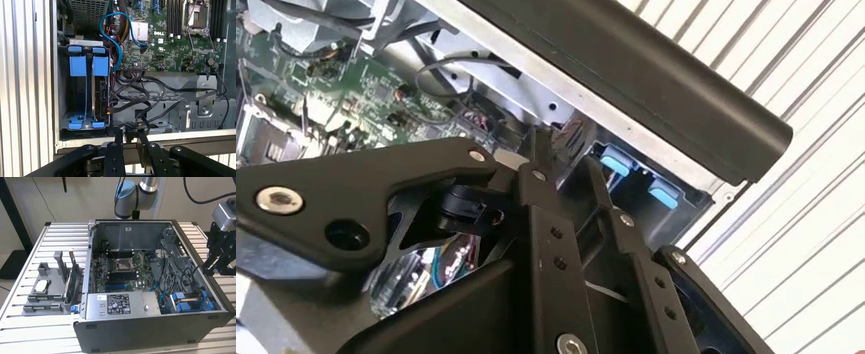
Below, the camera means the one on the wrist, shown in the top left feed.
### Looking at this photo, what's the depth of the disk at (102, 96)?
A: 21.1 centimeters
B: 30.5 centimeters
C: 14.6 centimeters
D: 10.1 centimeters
A

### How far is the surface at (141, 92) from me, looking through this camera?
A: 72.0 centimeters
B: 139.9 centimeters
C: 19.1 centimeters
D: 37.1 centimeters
D

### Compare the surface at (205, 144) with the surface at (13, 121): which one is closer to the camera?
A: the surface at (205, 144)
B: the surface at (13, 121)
A

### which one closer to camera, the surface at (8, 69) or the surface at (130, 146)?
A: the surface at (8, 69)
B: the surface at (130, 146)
B

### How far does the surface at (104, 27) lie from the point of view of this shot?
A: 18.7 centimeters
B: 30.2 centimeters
B

